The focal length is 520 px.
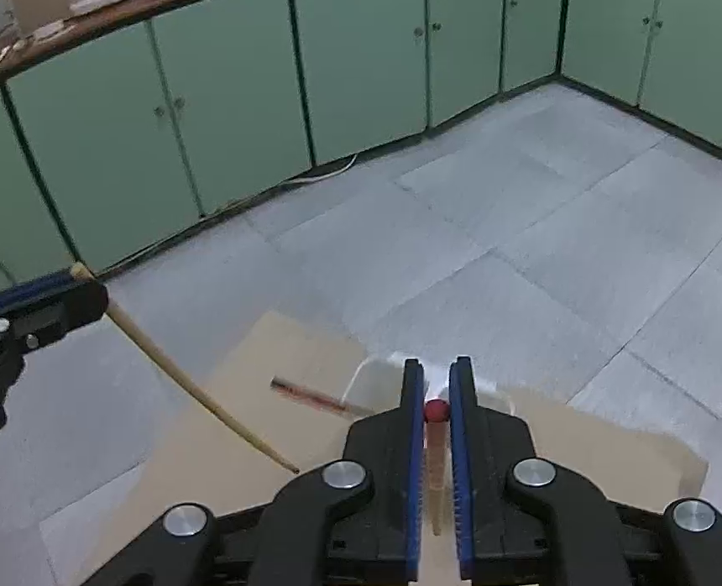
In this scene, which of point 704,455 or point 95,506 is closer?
point 704,455

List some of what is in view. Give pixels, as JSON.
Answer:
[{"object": "red-tipped chopstick", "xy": [436, 410]}]

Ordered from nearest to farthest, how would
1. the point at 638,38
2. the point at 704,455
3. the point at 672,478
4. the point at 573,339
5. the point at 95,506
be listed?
the point at 672,478 < the point at 704,455 < the point at 95,506 < the point at 573,339 < the point at 638,38

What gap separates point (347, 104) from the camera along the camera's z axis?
169.4 cm

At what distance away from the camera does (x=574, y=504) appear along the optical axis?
0.238 ft

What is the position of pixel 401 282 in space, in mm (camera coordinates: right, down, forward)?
(114, -29, 1452)

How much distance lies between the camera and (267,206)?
1756 millimetres

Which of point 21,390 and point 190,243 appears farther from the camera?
point 190,243

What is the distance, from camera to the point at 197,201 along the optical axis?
1.603 m

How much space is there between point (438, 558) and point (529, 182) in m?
1.506

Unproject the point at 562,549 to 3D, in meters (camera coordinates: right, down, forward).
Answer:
(0.027, 0.038, 0.064)

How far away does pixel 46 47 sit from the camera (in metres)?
1.043

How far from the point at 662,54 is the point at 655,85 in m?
0.156

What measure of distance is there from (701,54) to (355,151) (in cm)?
144.3

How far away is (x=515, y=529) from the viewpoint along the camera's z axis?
7.5 centimetres

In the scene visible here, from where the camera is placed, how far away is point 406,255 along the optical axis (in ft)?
4.996

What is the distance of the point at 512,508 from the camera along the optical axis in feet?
0.259

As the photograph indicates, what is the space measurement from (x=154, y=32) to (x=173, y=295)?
761 millimetres
